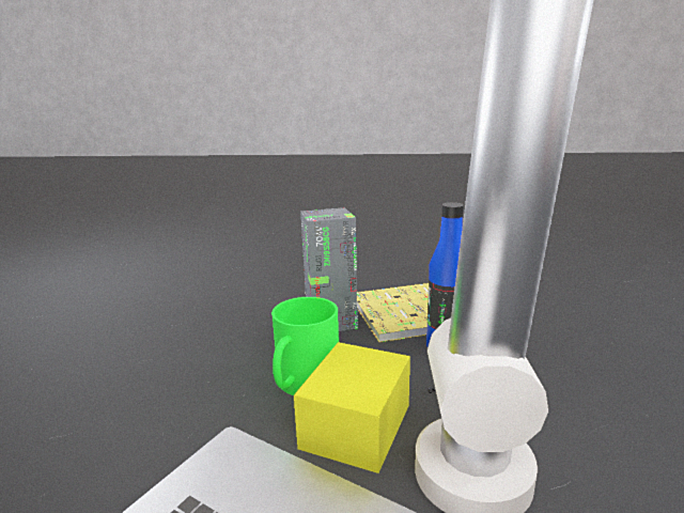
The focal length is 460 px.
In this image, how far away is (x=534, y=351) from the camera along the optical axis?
2.362 ft

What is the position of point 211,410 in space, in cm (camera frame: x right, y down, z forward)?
(-17.1, 20.2, 60.4)

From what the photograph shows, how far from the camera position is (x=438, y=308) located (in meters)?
0.696

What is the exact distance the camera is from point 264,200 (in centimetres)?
180.4

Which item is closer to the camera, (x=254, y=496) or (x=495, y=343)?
(x=495, y=343)

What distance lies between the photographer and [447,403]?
401mm

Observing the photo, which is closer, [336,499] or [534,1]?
[534,1]

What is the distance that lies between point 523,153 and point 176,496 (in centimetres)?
45.2

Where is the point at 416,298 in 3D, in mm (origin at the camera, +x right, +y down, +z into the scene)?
(141, 80, 876)

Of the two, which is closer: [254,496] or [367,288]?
[254,496]

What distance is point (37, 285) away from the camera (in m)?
1.029

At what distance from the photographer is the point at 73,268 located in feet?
3.700

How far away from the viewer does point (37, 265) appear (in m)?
1.157

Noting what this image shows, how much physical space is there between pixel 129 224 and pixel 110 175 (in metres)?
1.176

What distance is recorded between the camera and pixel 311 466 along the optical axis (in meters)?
0.493

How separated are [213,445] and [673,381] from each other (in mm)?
618

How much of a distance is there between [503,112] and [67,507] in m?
0.550
